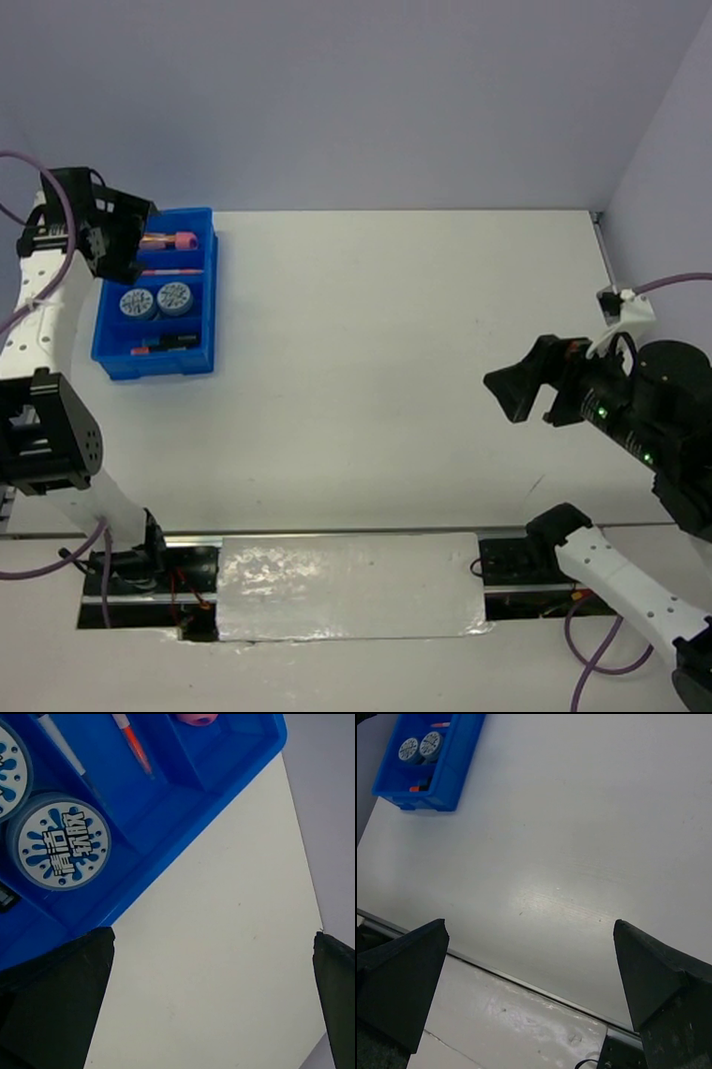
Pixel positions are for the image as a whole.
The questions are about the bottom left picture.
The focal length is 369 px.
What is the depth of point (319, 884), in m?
0.62
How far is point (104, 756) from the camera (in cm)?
31.0
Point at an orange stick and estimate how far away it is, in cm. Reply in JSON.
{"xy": [130, 738], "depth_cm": 31.3}
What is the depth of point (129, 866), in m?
0.30
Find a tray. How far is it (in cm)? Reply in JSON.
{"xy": [198, 810], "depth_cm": 31.3}
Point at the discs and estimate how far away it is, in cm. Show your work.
Pixel: (64, 842)
Edges: (25, 807), (94, 876)
Size in pixels = √((94 - 25)² + (876 - 807)²) = 98 px
Real size ≈ 6.3 cm
Distance from the camera = focal length · real size / size in pixels = 369 · 6.3 / 98 = 23.7 cm
